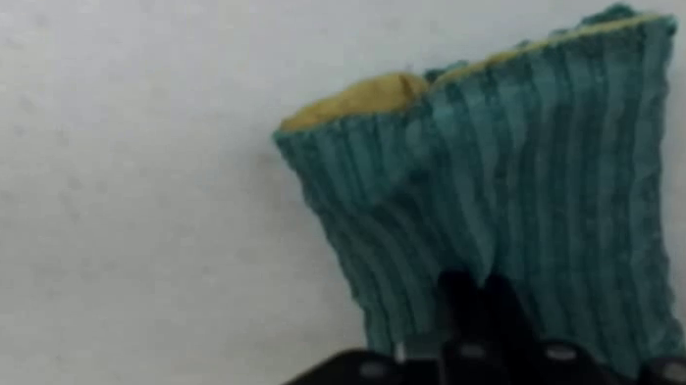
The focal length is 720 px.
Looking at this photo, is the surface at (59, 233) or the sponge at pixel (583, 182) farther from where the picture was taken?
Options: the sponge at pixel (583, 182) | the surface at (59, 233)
the surface at (59, 233)
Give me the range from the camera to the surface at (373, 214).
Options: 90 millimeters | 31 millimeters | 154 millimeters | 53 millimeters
154 millimeters
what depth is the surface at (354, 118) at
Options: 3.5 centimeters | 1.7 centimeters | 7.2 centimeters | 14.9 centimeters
14.9 centimeters
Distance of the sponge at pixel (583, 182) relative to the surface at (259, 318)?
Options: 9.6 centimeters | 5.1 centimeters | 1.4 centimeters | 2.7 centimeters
9.6 centimeters
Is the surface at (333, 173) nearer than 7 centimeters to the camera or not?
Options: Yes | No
No
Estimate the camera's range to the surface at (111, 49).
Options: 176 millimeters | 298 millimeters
176 millimeters
